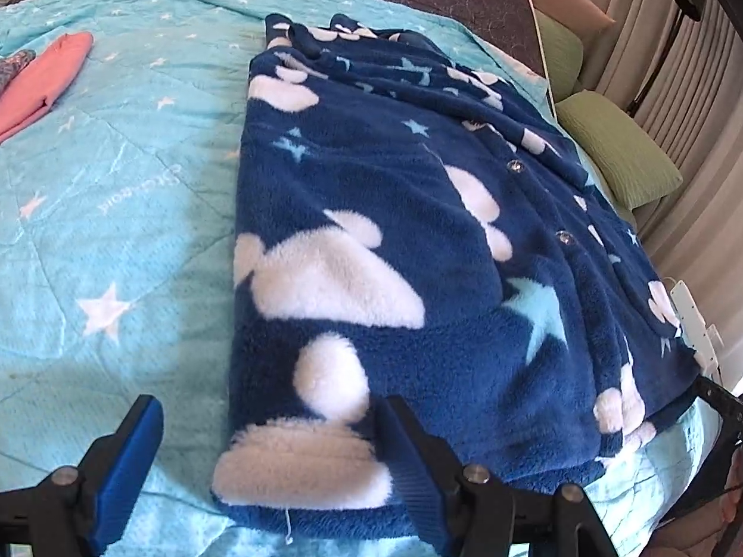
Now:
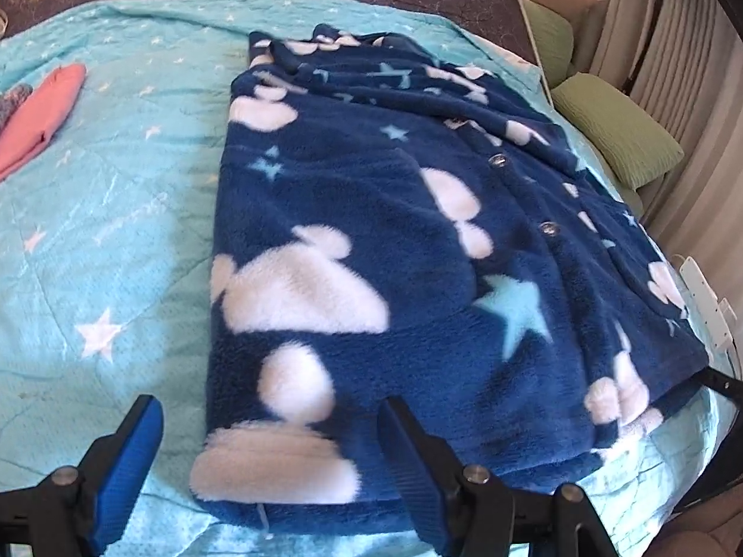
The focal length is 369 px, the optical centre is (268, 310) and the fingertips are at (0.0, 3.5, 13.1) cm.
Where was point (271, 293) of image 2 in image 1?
[306, 278]
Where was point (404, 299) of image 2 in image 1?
[438, 296]
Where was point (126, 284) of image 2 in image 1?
[136, 258]
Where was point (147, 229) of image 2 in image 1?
[159, 200]
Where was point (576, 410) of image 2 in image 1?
[586, 417]
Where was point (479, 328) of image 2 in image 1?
[507, 330]
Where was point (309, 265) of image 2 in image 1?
[344, 252]
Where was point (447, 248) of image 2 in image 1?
[475, 247]
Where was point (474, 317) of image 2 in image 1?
[503, 319]
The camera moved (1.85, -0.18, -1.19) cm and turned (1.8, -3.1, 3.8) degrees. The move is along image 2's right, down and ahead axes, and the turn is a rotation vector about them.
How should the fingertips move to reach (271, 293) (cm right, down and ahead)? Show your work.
Match in image 1: (306, 278)
Lens distortion: small
With the camera's turn undone = (306, 278) rotated by (-1.8, 3.1, -3.8) degrees = (324, 286)
Disparity in x = 324 − 271 = 53 px
Pixels from centre = 324 − 268 = 56 px
Depth = (focal length × move right − pixels from centre × move ahead) / disparity = (369 × 1.85 − 56 × (-1.19)) / 53 = (682.65 − (-66.64)) / 53 = 749.29 / 53 = 14.1 cm
Right of the camera = (x − centre x) × depth / focal length = (271 − 268) × 14.1 / 369 = 0.1 cm
Down from the camera = (y − centre y) × depth / focal length = (293 − 310) × 14.1 / 369 = -0.6 cm
From the fingertips = (right, down, depth) − fingertips = (0.1, -0.6, 14.1) − (0.0, 3.5, 13.1) = (0.1, -4.1, 1.0) cm
Would closing now pinch that exact spot? no
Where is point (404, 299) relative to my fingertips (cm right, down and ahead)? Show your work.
Match in image 1: (438, 296)
Lens distortion: too large to triangulate
Depth by eye ≈ 14.3 cm
Right of the camera ≈ 5.5 cm
Down from the camera ≈ -0.4 cm
From the fingertips = (right, down, depth) − fingertips = (5.5, -0.4, 14.3) − (0.0, 3.5, 13.1) = (5.5, -3.9, 1.2) cm
Would closing now pinch that exact spot? no
